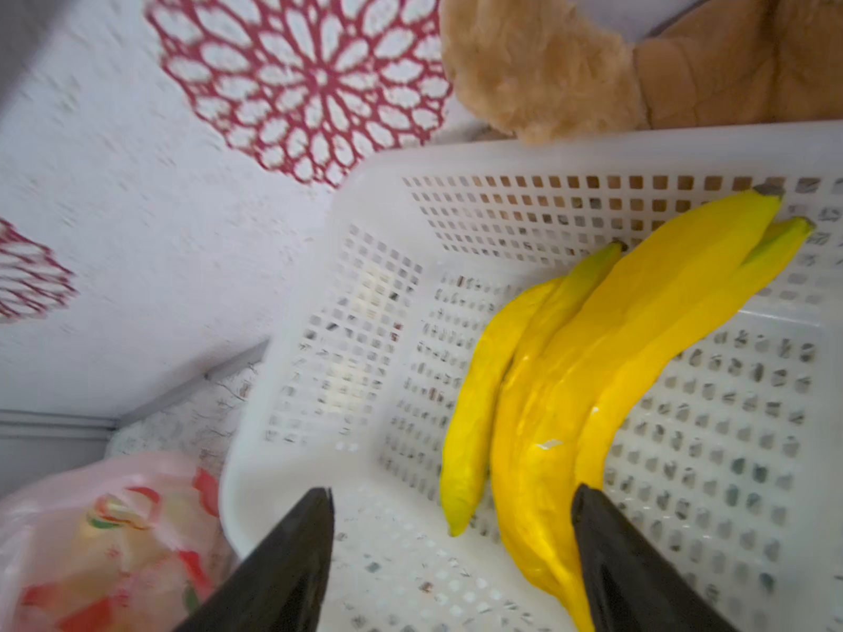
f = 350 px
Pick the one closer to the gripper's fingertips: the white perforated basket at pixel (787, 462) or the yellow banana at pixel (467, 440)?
The yellow banana

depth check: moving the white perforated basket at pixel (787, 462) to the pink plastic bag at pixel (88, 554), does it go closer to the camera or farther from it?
Farther

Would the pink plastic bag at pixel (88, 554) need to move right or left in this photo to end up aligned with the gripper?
Right

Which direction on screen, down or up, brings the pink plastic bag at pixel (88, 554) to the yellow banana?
Up

